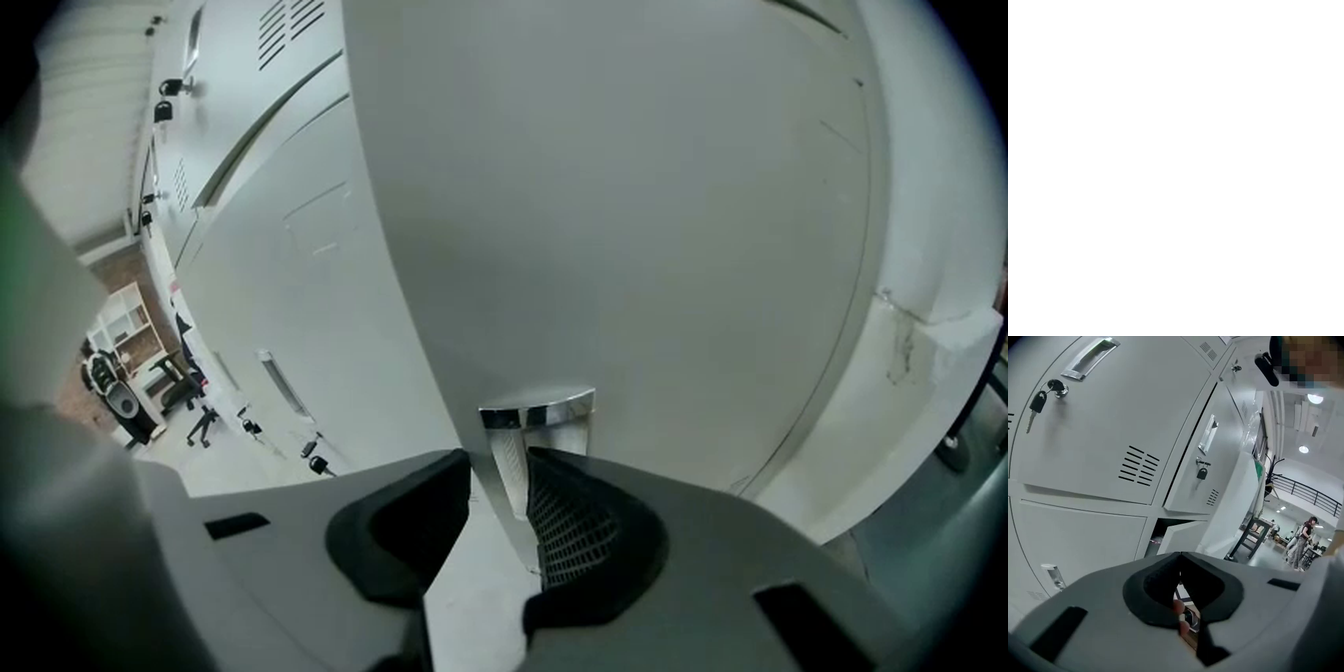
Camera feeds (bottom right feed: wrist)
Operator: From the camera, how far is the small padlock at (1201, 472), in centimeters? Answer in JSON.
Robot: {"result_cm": 21.2}
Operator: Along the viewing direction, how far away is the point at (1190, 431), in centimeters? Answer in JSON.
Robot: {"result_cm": 20.2}
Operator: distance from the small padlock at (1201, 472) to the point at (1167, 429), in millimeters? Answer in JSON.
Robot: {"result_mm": 117}
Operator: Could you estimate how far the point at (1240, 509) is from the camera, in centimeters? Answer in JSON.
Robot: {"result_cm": 55.7}
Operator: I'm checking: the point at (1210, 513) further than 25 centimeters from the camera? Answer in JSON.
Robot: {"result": true}
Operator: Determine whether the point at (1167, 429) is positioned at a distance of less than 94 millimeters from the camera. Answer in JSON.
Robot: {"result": false}
